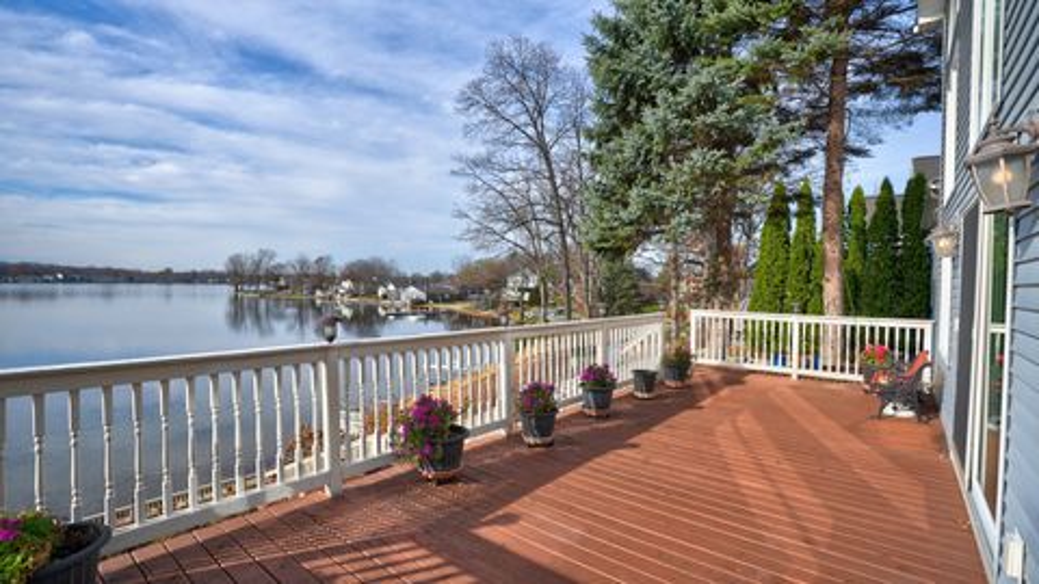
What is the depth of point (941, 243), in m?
4.822
